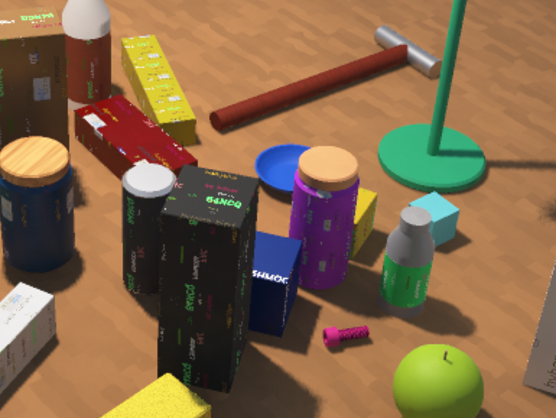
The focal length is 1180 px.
- Depth reading at the spot at pixel (428,402) in metres? No need to be exact. Just the number.
= 1.0
- Could you work out the distance between the spot at pixel (137,81) and the spot at pixel (85,256) in metres? No need to be exact. Just the number.
= 0.3
- Range to the box seen at (127,138) in metres? No need to be exact. Just the number.
= 1.4
- Camera-to-spot at pixel (137,81) range in metres? No need to be exact. Just the number.
= 1.5
